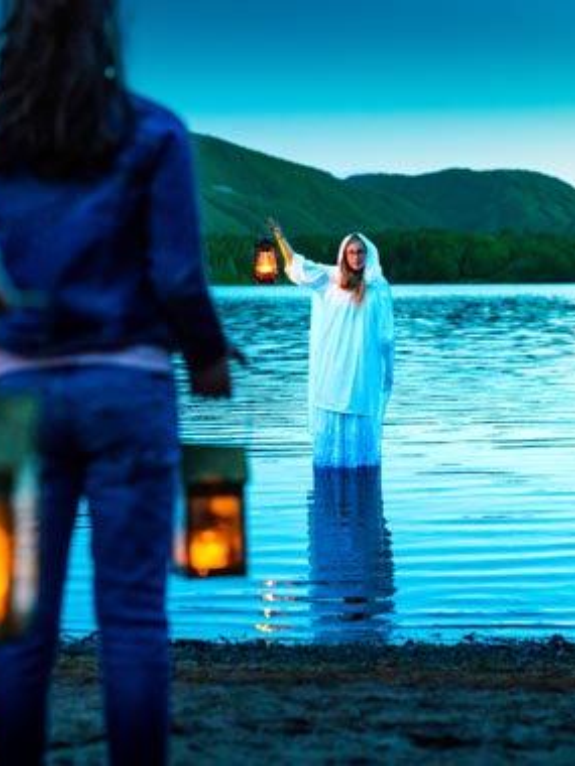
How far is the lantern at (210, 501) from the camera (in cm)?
450.4
